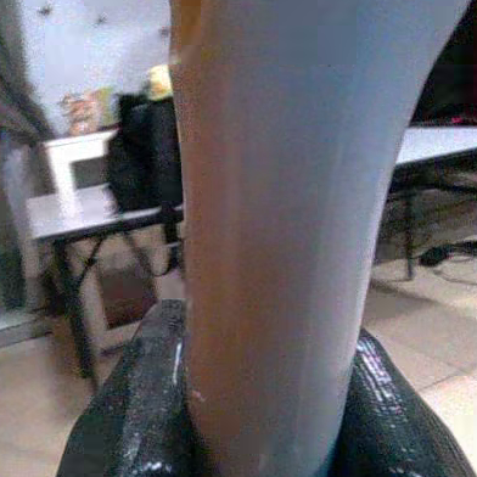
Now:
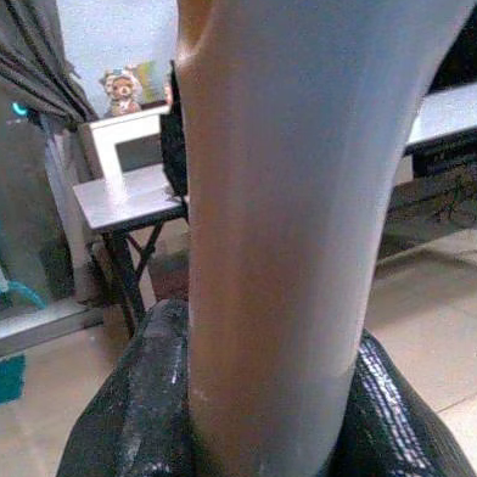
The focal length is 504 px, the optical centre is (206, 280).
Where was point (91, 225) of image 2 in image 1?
[38, 235]
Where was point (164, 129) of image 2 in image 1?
[110, 152]
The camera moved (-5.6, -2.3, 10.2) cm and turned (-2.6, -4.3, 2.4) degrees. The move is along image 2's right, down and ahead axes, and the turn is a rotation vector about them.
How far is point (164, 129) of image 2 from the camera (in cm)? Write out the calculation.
Match in image 1: (110, 152)
Lens distortion: small
Corrected for the turn = (110, 152) rotated by (2.6, 4.3, -2.4) degrees = (142, 132)
Parallax in x = 142 − 164 = -22 px
Pixels from centre = 142 − 206 = -64 px
Depth = (focal length × move right − pixels from centre × move ahead) ÷ parallax = (504 × (-5.6) − (-64) × 10.2) ÷ (-22) = (-2822.4 − (-652.8)) ÷ (-22) = -2169.6 ÷ (-22) = 98.6 cm
